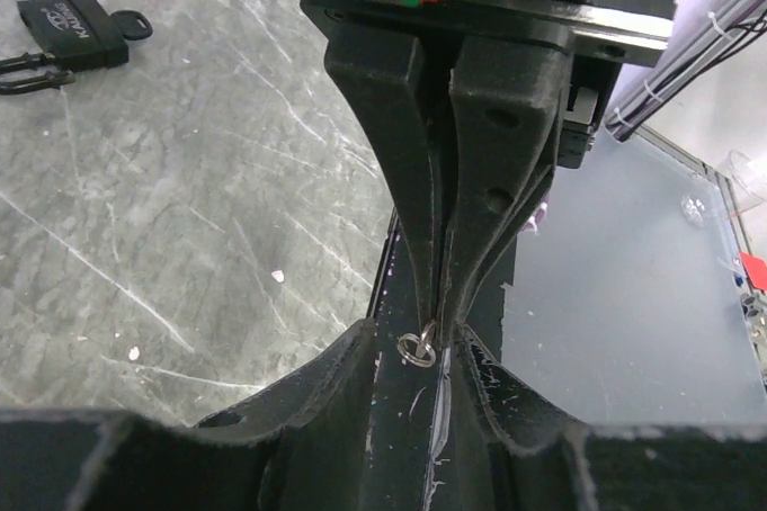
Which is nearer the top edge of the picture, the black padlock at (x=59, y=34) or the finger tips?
the black padlock at (x=59, y=34)
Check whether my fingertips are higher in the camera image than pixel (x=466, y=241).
no
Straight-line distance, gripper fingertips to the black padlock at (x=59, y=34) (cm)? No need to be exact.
37
